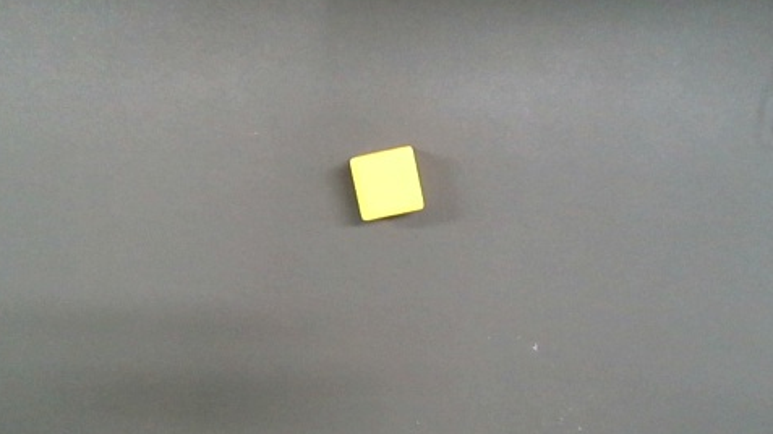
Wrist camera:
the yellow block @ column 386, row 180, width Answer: Best guess: 5.1 centimeters.
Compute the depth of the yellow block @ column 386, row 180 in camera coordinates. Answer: Close to 49.3 centimeters.
